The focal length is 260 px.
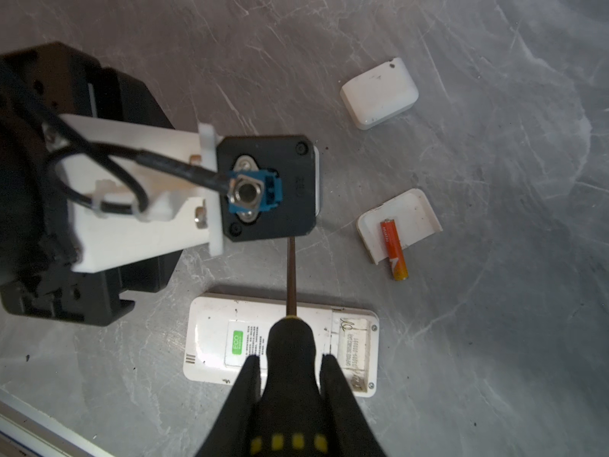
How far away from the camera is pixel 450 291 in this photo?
20.4 cm

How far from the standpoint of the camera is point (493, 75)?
21.8 cm

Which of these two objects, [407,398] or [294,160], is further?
[407,398]

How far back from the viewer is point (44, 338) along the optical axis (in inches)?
7.62

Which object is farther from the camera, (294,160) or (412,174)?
(412,174)

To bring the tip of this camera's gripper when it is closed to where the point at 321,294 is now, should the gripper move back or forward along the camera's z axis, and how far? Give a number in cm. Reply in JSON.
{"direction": "forward", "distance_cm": 10.6}

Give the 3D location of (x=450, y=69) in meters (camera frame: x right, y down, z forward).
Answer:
(0.121, -0.125, 0.218)

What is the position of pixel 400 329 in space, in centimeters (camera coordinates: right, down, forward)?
(7.2, 7.1, 20.1)

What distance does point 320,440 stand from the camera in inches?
2.45

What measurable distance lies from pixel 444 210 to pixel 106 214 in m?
0.217

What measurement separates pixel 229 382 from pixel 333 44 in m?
0.262

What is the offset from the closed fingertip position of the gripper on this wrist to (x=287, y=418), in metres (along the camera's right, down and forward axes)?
(0.002, -0.004, -0.031)

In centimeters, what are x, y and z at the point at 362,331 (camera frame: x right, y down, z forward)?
(4.1, 6.8, 18.7)

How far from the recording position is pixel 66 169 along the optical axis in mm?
83

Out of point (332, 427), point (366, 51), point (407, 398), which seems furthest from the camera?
point (366, 51)

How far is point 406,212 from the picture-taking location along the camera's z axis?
20.3 cm

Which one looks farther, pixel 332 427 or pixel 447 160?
pixel 447 160

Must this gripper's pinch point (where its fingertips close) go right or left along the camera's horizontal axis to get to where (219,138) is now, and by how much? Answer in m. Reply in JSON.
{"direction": "left", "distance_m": 0.020}

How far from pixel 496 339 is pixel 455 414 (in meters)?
0.060

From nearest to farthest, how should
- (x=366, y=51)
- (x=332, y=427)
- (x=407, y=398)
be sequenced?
(x=332, y=427) < (x=407, y=398) < (x=366, y=51)

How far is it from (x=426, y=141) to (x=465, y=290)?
0.371ft

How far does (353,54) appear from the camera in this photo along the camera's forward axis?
8.54 inches

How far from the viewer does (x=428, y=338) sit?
20.1cm

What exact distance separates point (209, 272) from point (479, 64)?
0.896 feet

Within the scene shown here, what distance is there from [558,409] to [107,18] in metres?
0.467

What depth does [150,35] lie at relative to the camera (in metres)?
0.214

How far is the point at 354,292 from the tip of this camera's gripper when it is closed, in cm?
11.6
